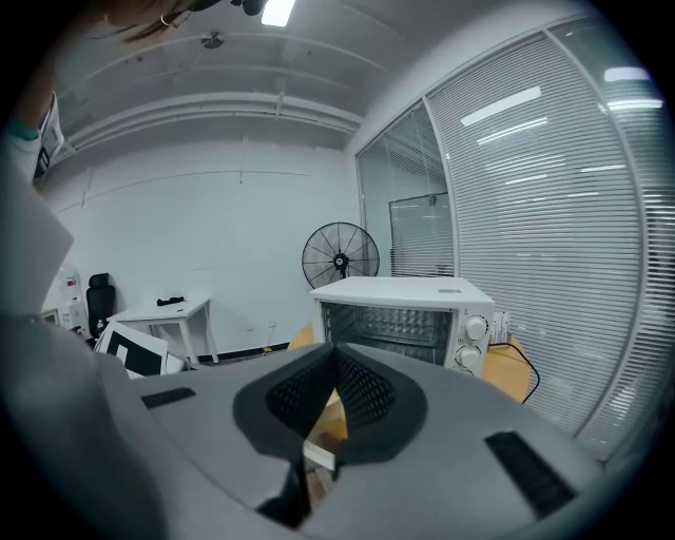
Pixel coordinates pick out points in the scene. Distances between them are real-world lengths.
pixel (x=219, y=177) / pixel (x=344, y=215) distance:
5.1 feet
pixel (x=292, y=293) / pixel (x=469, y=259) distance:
5.5 feet
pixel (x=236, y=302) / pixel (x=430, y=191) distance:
6.8 feet
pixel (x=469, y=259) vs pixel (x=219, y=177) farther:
Pixel (x=219, y=177)
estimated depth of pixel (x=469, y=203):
2.5 feet
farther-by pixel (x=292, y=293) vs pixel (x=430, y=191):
2.5 feet
